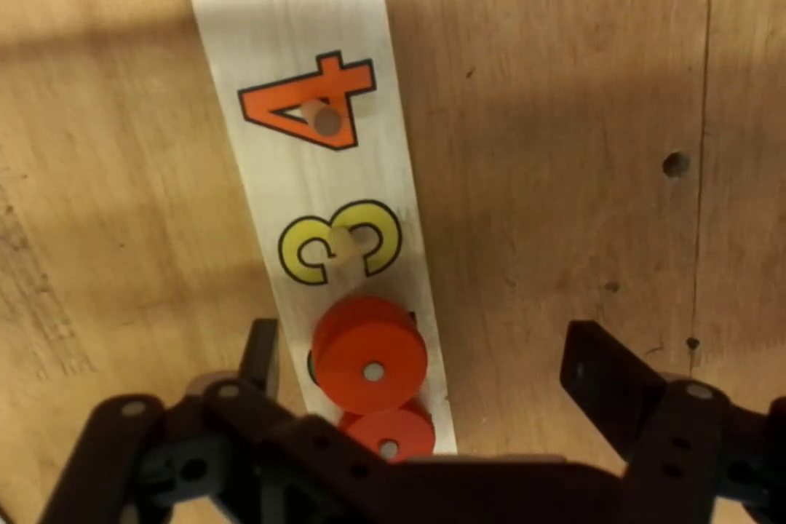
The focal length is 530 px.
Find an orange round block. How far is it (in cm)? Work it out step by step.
Pixel: (370, 351)
Edge pixels: (358, 297), (379, 410)
Apparent size = sqrt((379 - 358)**2 + (410 - 297)**2) = 115 px
Physical size ~ 3.8 cm
Depth = focal length * physical size / apparent size = 530 * 3.8 / 115 = 17.5 cm
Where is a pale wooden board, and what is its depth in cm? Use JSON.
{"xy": [263, 35], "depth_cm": 15.5}
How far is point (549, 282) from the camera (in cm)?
20.2
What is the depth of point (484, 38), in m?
0.17
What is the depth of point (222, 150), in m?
0.17
